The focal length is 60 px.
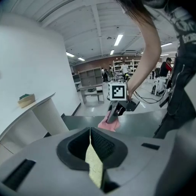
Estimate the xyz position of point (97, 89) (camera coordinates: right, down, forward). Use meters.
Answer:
(-0.004, -0.308, 2.053)

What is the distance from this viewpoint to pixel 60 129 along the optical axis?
65.7cm

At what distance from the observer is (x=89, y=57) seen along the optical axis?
16.119ft

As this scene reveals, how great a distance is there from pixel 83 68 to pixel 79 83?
2.247 meters

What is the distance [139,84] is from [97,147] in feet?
0.921

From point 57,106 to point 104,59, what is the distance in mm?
5805

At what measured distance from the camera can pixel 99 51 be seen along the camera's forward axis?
3.795m

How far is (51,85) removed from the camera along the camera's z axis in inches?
39.89

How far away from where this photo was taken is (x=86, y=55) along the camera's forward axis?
4.187 m

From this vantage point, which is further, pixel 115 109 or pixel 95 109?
pixel 95 109

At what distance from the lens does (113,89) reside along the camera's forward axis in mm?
223

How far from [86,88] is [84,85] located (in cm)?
30.0

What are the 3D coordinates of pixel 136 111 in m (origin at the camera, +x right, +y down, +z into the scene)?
(1.201, 0.419, 1.624)

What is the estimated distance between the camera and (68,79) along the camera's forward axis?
1.705 metres

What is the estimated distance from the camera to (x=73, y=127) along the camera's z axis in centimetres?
98.4

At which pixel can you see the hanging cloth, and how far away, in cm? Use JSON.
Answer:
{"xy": [108, 124], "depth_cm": 26.9}

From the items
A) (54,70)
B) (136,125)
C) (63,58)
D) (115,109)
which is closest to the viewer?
(115,109)

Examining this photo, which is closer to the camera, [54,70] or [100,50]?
[54,70]
